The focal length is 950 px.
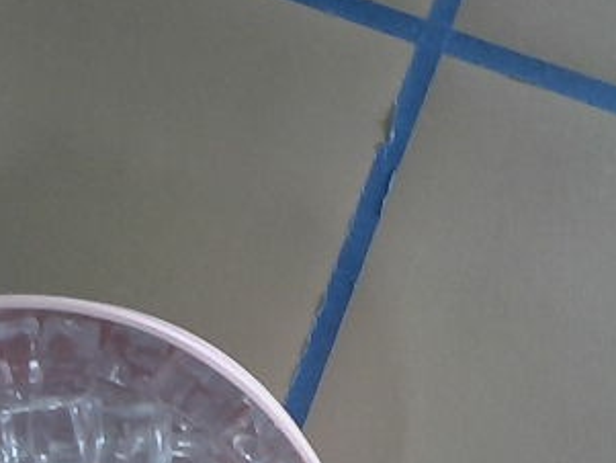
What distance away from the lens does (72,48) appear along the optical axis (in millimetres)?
362

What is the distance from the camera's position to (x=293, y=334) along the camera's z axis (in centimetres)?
36.8

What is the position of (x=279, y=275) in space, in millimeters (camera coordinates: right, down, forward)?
(-11, 17, 366)

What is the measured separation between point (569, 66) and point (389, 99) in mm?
69

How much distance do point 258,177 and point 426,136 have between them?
0.217 feet

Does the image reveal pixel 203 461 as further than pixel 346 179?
No

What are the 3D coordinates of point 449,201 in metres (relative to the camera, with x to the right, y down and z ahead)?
(0.054, -0.011, 0.361)

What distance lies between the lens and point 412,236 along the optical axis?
0.363 metres

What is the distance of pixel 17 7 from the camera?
36.2 cm

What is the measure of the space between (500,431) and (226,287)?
119mm

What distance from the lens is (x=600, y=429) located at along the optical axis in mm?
366

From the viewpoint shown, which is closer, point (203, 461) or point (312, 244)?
point (203, 461)

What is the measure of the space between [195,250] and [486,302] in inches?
4.46

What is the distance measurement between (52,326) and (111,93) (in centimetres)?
9.4

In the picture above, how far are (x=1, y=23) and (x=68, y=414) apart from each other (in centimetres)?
15.3

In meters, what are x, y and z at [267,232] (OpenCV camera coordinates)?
(-0.016, 0.000, 0.365)

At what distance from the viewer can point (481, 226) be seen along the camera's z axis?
0.361 meters

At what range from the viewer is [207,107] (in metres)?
0.362

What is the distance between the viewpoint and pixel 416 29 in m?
0.355

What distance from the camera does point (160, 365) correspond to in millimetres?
316
